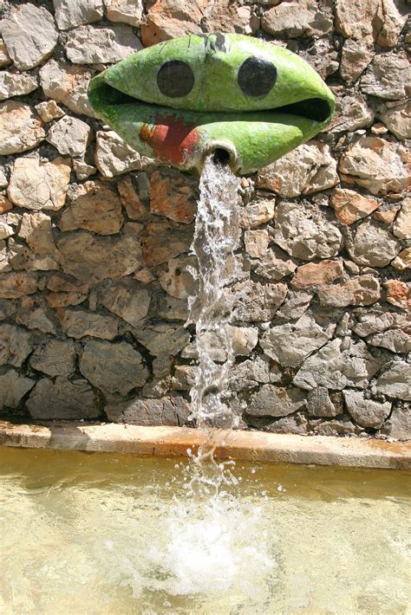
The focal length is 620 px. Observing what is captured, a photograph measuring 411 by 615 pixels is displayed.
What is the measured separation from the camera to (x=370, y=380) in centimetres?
275

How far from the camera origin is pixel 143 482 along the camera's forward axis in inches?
88.5

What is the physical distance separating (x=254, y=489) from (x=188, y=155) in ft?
3.93

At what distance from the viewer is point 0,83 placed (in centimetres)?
262

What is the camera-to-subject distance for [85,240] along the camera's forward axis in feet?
8.85

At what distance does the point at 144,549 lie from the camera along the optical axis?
5.96 feet

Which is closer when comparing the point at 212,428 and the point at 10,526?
the point at 10,526

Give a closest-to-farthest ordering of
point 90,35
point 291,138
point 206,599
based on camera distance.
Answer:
point 206,599
point 291,138
point 90,35

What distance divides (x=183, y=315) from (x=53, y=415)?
2.40 ft

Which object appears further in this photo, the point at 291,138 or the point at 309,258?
the point at 309,258

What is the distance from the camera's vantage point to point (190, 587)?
5.46ft

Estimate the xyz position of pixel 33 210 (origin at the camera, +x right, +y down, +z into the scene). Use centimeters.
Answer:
(-75, -42, 269)

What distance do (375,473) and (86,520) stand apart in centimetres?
113

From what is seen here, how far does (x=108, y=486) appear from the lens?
2.20m

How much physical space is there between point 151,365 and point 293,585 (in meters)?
1.28

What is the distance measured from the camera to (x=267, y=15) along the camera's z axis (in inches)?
102

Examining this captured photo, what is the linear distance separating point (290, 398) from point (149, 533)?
1047 mm

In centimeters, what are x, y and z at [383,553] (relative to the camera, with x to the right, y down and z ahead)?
(53, 73, 185)

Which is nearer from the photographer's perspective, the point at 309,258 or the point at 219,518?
the point at 219,518

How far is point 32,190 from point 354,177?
1388 mm

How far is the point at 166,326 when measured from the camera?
107 inches

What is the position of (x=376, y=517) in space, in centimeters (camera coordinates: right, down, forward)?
(57, 70, 206)

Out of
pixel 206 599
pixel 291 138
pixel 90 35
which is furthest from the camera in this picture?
pixel 90 35
